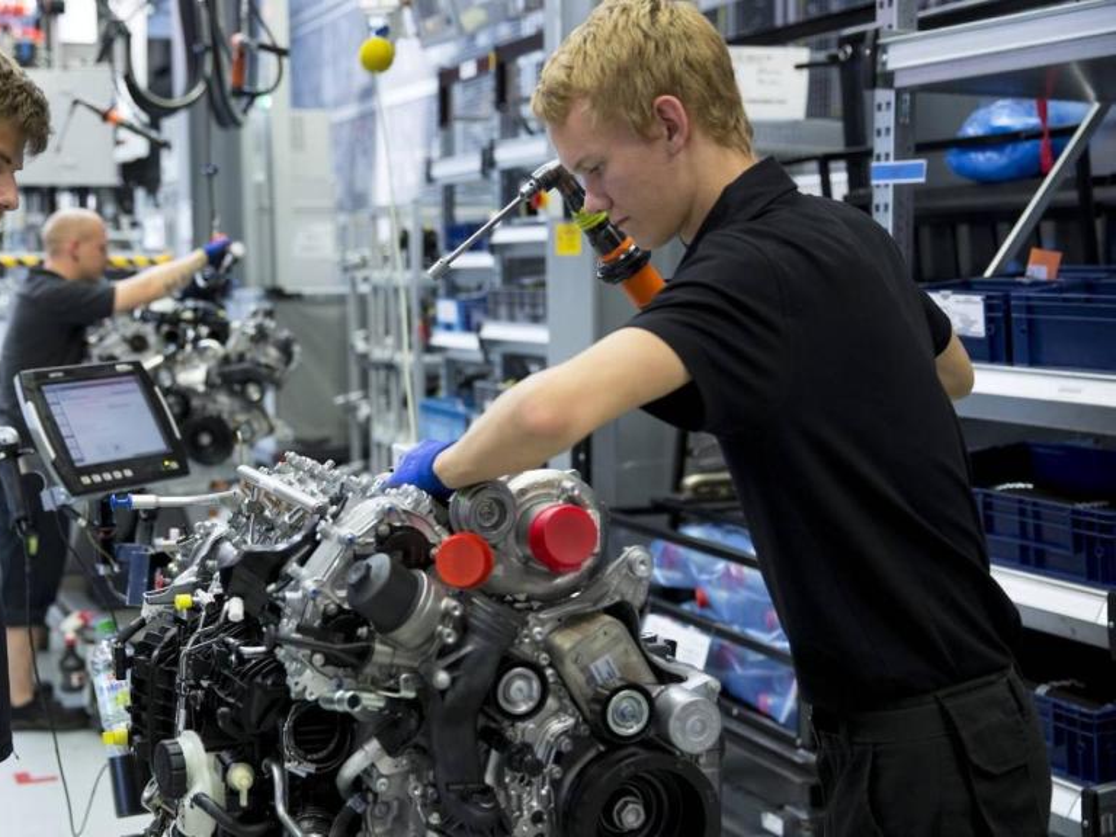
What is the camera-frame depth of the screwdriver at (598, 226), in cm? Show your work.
Edges: (532, 173), (656, 295)
Real size across the view ≈ 30.0 cm
Size in the image = √((656 − 532)² + (295 − 173)²) = 174 px
Focal length ≈ 1310 px
Depth = focal length × real size / size in the image = 1310 × 30.0 / 174 = 225.9 cm
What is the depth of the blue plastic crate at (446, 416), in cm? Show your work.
Edges: (418, 413), (475, 413)
Real size across the view ≈ 26.4 cm
Size in the image = 475 − 418 = 57 px
Depth = focal length × real size / size in the image = 1310 × 26.4 / 57 = 606.7 cm
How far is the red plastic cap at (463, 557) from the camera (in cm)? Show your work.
Edges: (434, 560), (493, 560)
Real size across the view ≈ 7.6 cm
Size in the image = 493 − 434 = 59 px
Depth = focal length × real size / size in the image = 1310 × 7.6 / 59 = 168.7 cm
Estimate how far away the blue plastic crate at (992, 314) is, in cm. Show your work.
Edges: (928, 286), (1047, 285)
Real size across the view ≈ 24.2 cm
Size in the image = √((1047 − 928)² + (286 − 285)²) = 119 px
Depth = focal length × real size / size in the image = 1310 × 24.2 / 119 = 266.4 cm
